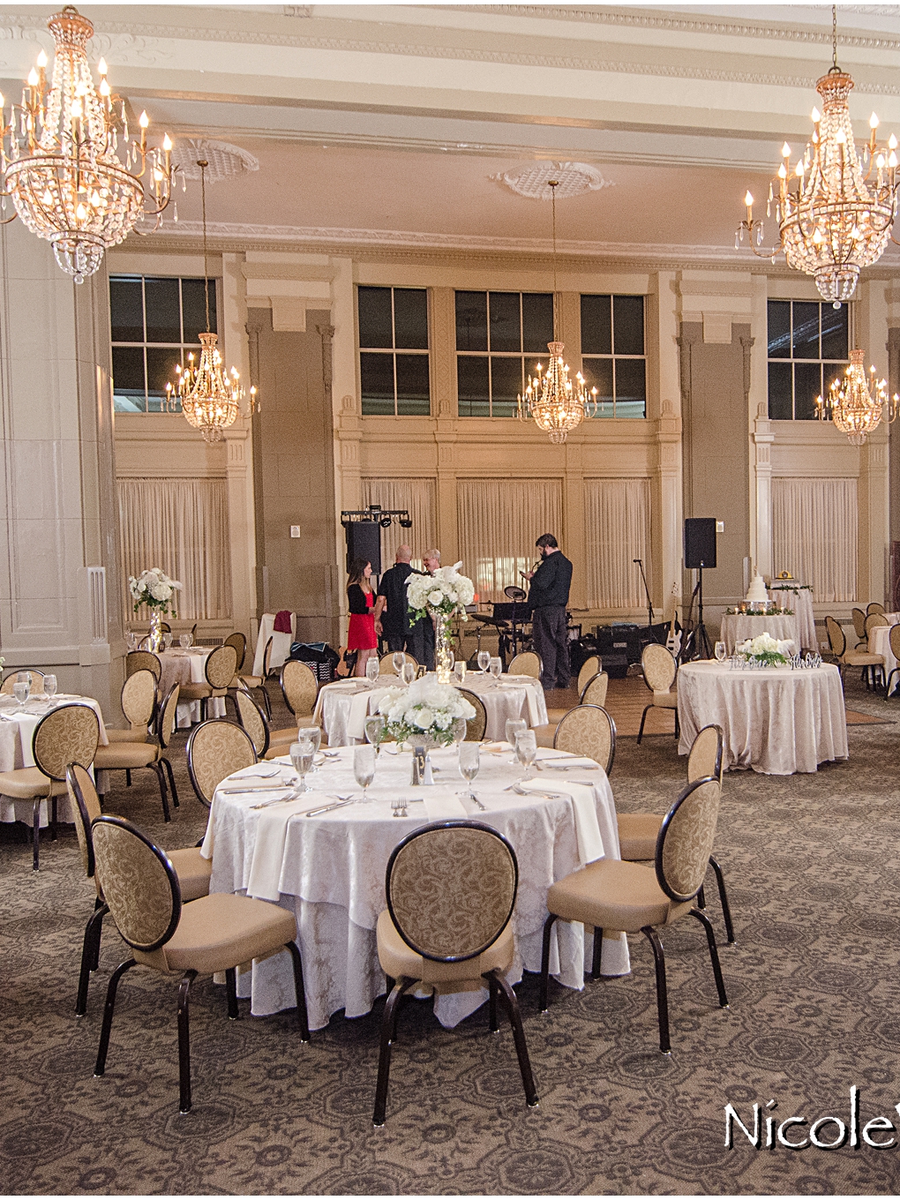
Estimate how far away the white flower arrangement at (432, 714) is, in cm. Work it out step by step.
Endpoints: (378, 709), (474, 709)
True size ≈ 38.1 cm
Size in pixels = 474 - 378 = 96 px
Focal length ≈ 1020 px
Depth = focal length * true size / size in pixels = 1020 * 38.1 / 96 = 404.8 cm
